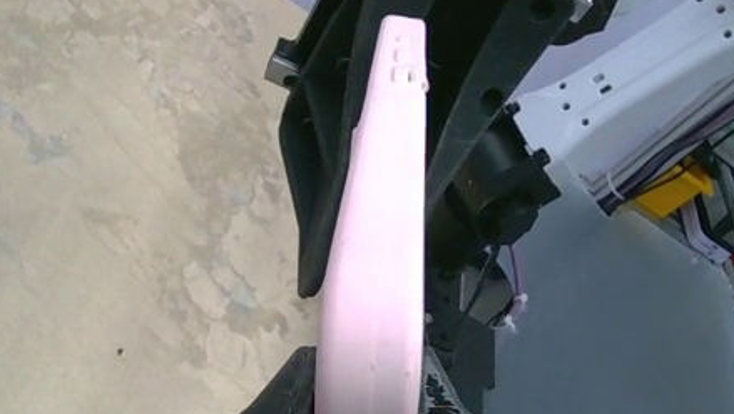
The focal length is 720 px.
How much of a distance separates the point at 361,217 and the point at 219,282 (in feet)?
1.337

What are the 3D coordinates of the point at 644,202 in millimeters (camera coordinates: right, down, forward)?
(371, -5, 940)

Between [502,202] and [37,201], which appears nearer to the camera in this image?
[37,201]

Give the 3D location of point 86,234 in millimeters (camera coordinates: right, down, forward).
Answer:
(-174, 18, 456)

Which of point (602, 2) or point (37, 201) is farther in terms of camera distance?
point (37, 201)

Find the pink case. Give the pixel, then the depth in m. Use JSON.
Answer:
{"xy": [372, 252], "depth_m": 0.093}

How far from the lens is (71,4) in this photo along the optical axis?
0.574 m

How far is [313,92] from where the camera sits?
0.252 meters

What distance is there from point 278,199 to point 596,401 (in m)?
0.340

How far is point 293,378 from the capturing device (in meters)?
0.119

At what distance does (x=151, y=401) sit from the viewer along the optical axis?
0.412m

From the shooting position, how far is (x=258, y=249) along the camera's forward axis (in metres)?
0.530

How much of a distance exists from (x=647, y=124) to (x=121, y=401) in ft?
1.305

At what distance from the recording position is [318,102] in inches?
9.84

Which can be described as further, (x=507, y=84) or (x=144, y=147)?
(x=144, y=147)

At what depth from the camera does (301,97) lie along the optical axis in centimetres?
25.9

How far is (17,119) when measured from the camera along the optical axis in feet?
1.574

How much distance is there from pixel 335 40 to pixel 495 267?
45.2 cm
